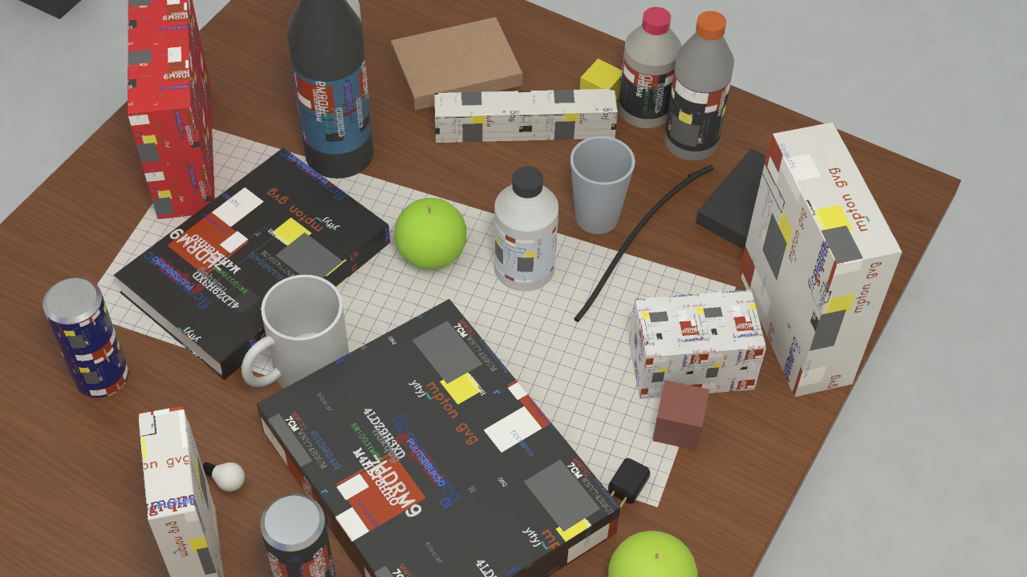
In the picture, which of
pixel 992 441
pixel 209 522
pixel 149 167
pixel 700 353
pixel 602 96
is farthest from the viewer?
pixel 992 441

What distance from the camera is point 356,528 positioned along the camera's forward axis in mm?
1287

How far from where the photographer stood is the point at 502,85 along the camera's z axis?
167.4cm

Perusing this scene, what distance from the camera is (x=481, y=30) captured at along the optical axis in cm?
170.8

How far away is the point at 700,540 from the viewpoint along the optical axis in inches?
52.95

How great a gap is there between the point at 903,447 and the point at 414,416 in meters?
1.024

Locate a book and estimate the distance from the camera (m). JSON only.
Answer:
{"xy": [248, 256], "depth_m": 1.493}

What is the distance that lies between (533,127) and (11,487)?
26.10 inches

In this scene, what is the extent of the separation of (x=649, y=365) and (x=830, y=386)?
0.637ft

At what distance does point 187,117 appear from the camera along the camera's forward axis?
1442 mm

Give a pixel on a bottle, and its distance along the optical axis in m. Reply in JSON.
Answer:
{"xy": [648, 70], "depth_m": 1.577}

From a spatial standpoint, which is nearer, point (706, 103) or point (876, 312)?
point (876, 312)

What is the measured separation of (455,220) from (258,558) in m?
0.393

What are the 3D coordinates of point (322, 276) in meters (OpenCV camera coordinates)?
(-0.194, -0.013, 1.480)

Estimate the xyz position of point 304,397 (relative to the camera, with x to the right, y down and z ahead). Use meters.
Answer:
(-0.196, 0.102, 1.367)

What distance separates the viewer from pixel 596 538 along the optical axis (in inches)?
52.11

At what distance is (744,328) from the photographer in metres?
1.394

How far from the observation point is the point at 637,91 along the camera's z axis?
1.608 metres

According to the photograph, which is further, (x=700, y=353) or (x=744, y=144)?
(x=744, y=144)
